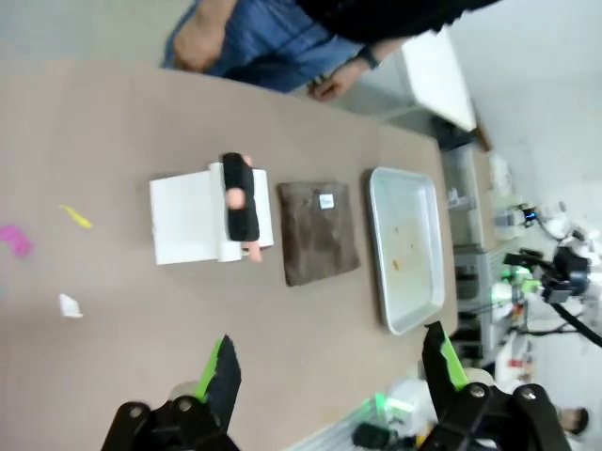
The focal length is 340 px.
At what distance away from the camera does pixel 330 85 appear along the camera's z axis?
0.700 m

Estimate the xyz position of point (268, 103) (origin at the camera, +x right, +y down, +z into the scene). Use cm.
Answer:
(-6.4, -23.2, 52.6)

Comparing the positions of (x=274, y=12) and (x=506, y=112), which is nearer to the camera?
(x=274, y=12)

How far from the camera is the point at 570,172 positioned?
261.2 cm

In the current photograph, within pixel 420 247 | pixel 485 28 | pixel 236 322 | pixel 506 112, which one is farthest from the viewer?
pixel 506 112

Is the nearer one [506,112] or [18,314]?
[18,314]

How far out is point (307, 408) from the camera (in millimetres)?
533

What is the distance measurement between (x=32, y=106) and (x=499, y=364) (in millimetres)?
2261

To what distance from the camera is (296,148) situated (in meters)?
0.562

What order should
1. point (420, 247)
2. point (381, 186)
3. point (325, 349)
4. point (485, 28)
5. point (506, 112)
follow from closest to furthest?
point (325, 349) → point (381, 186) → point (420, 247) → point (485, 28) → point (506, 112)

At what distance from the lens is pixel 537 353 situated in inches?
115.05

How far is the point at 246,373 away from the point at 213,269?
0.159 metres

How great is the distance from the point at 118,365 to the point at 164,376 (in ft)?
0.199

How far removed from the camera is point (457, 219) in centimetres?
205.4

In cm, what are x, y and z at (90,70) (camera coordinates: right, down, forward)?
(-27.0, -21.6, 32.4)

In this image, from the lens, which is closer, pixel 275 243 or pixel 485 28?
pixel 275 243

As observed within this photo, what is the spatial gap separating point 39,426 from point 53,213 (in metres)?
0.244

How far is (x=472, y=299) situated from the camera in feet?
6.294

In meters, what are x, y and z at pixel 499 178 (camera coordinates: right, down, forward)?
(1.324, -0.456, 2.058)

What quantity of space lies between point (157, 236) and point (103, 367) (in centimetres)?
17.1

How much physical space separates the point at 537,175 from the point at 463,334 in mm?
2083

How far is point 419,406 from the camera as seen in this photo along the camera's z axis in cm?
84.7

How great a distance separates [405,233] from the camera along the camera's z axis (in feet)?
2.578
